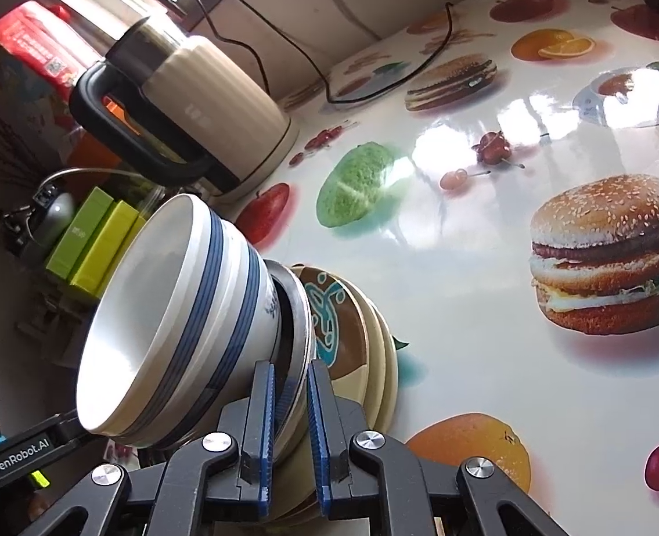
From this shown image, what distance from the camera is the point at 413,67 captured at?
1.090 feet

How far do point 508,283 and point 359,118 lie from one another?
0.807ft

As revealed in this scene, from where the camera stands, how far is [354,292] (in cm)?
17.4

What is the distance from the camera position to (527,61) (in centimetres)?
22.3

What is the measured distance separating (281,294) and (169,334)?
6.1 cm

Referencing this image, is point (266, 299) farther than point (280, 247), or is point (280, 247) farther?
point (280, 247)

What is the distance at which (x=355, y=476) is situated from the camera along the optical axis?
70mm

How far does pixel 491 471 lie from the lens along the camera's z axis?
0.065 m

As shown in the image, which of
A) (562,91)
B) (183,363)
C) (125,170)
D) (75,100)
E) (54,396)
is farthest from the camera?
(54,396)

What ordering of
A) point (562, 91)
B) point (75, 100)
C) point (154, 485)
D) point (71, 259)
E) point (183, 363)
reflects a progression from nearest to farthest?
point (154, 485)
point (183, 363)
point (562, 91)
point (75, 100)
point (71, 259)

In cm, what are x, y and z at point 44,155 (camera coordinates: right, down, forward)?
(-67.0, -28.2, 62.3)

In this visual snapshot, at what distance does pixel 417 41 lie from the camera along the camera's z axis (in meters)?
0.362

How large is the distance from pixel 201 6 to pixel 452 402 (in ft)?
1.962

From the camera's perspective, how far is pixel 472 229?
0.605 feet

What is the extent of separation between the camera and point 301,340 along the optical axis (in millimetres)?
131

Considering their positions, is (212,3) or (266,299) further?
(212,3)

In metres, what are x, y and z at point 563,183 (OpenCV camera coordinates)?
(0.127, -0.045, 0.159)

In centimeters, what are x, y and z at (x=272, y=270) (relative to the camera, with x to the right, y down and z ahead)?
(-2.6, 0.1, 16.3)

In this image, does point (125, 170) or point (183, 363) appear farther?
point (125, 170)

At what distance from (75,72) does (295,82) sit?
38.7 cm

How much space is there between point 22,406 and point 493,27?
128.4 centimetres

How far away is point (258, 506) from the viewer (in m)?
0.062
